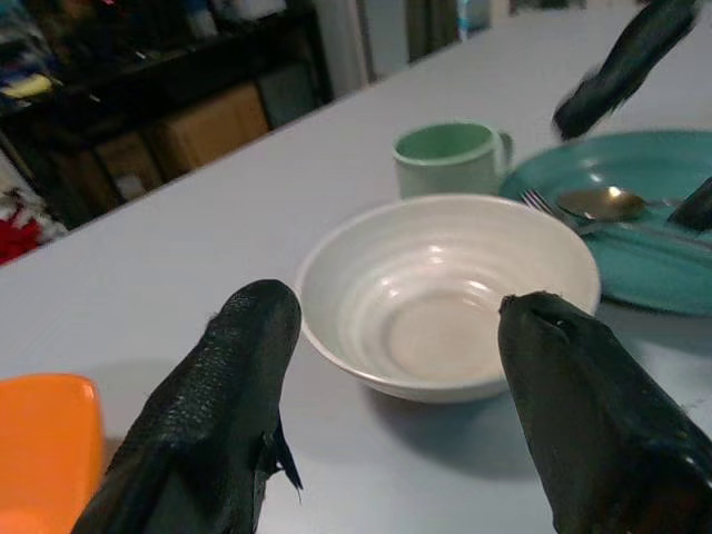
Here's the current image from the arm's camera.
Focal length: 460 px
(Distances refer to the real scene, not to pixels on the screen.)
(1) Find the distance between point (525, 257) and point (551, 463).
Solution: About 23 centimeters apart.
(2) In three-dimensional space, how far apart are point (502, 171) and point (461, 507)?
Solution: Roughly 27 centimeters in a straight line.
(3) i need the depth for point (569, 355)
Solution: Estimated at 7 centimeters.
